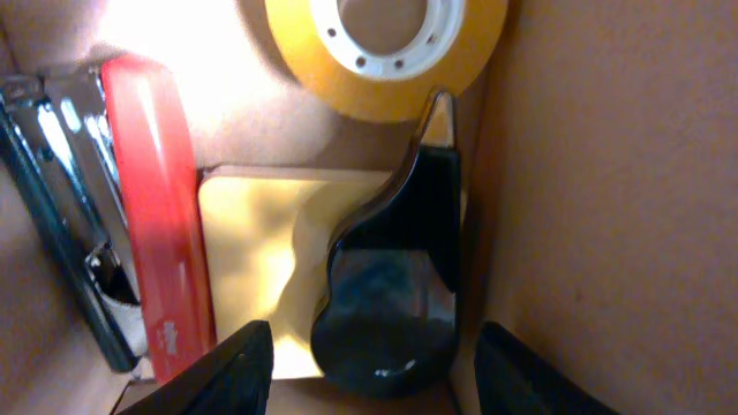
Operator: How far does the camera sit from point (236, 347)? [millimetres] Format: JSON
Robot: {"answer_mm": 76}
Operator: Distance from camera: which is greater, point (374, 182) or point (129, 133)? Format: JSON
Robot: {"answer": "point (374, 182)"}
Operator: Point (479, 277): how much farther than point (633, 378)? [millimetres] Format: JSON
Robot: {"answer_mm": 59}
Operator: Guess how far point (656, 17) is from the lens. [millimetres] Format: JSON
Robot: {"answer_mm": 57}
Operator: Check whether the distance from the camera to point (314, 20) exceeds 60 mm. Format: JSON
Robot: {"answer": true}
